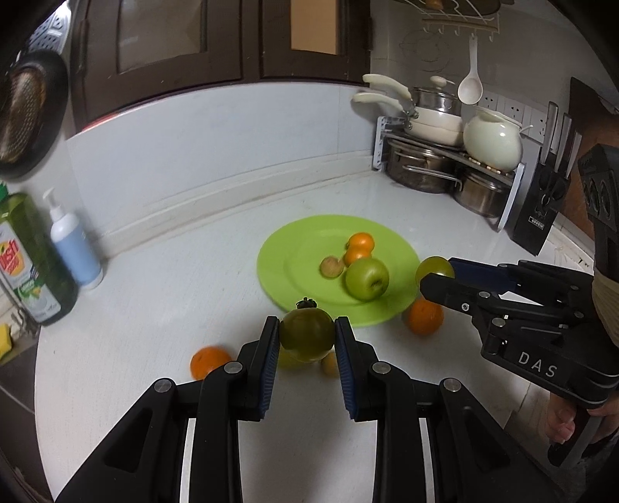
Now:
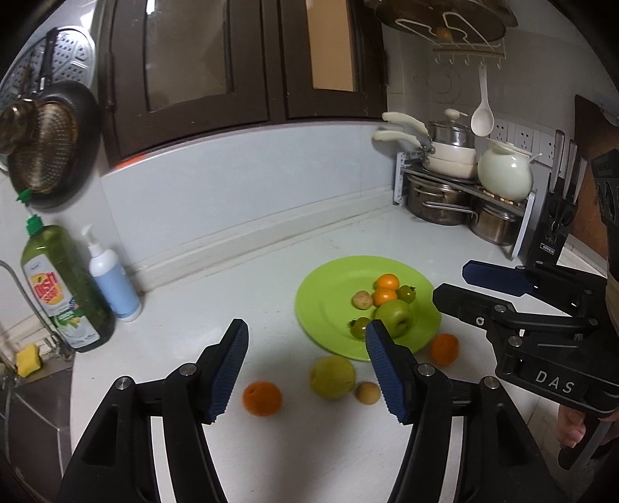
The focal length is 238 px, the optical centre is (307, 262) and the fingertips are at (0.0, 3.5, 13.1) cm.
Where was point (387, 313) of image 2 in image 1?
[358, 272]
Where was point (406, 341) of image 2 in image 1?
[381, 305]
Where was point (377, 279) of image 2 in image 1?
[349, 238]
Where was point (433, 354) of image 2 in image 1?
[413, 321]
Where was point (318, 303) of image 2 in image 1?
[283, 263]
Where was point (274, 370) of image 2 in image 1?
[228, 334]
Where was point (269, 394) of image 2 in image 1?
[218, 360]
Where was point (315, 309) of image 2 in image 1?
[279, 269]
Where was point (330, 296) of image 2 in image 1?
[297, 257]
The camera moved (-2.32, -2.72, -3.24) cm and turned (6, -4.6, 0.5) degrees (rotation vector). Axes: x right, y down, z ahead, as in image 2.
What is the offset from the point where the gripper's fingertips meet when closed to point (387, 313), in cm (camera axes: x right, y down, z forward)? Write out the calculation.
In image 1: (358, 272)
Lens distortion: too large to triangulate
Depth ~ 27.8 cm
Right of the camera ~ 9.9 cm
Down from the camera ~ 6.4 cm
From the fingertips = (right, down, depth) - fingertips = (9.9, 6.4, 27.8) - (0.0, 3.5, 13.1) = (9.9, 2.9, 14.7) cm
Between the fingers? no
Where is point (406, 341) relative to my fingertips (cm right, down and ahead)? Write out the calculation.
In image 1: (381, 305)
Lens distortion: too large to triangulate
Depth ~ 27.4 cm
Right of the camera ~ 12.7 cm
Down from the camera ~ 10.1 cm
From the fingertips = (right, down, depth) - fingertips = (12.7, 10.1, 27.4) - (0.0, 3.5, 13.1) = (12.7, 6.6, 14.3) cm
Between the fingers? no
